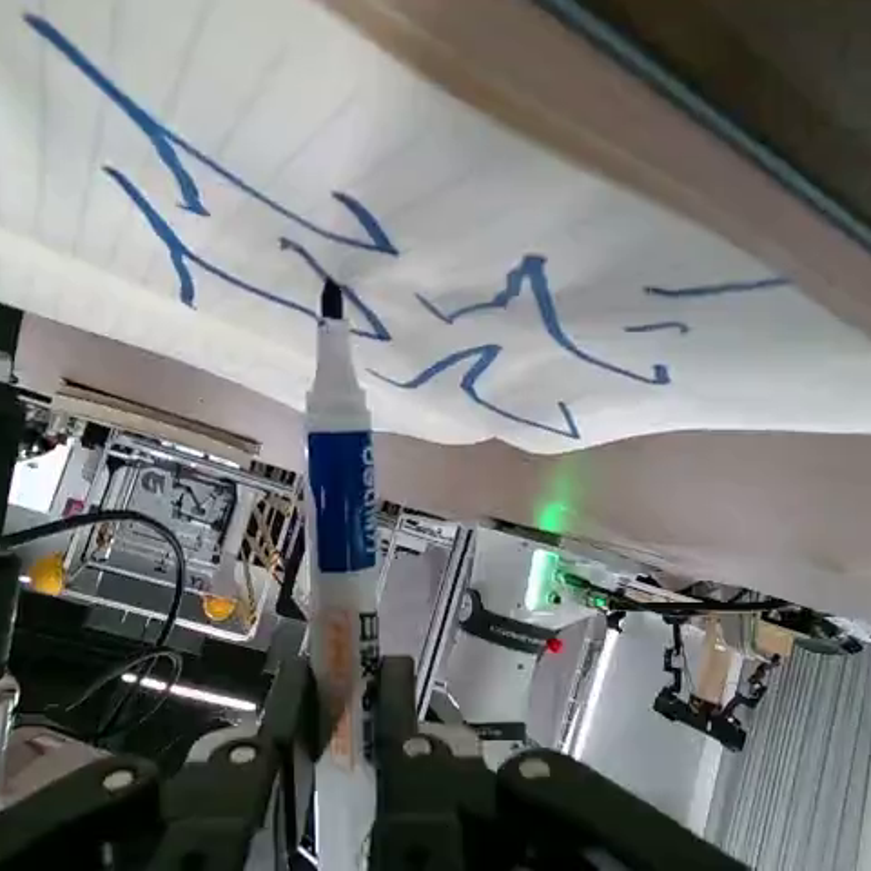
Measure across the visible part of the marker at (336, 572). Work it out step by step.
True size ≈ 1.2 cm
Opposite edges: (313, 573), (376, 572)
Size in the image = √((376 - 313)² + (573 - 572)²) = 63 px
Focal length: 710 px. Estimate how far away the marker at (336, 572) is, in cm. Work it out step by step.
Depth = focal length · true size / size in the image = 710 · 1.2 / 63 = 13.5 cm
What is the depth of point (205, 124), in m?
0.09
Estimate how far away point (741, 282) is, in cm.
9.0
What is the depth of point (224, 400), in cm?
47.7
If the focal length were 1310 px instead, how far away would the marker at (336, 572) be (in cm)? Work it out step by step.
Depth = focal length · true size / size in the image = 1310 · 1.2 / 63 = 25.0 cm
